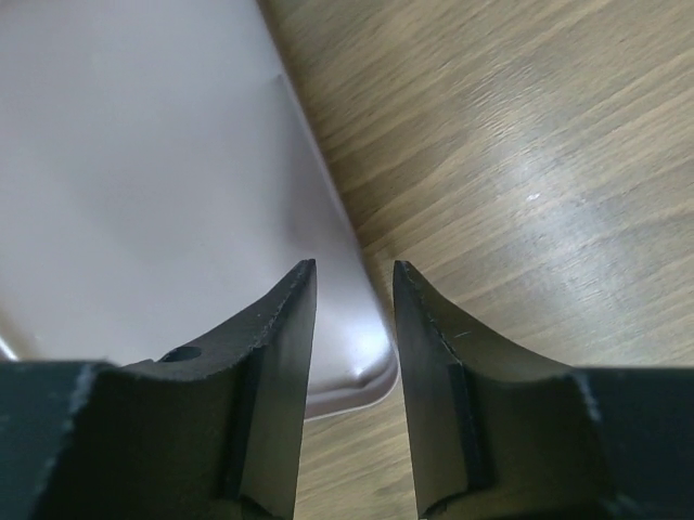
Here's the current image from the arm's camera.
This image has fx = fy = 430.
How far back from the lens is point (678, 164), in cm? Around 14.2 centimetres
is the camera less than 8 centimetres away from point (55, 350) Nope
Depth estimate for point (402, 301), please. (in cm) Around 13.2 centimetres
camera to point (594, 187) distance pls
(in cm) Around 14.8 centimetres
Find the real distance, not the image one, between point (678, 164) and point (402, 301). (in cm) Around 10.6 centimetres
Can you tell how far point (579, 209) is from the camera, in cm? Around 15.0 centimetres
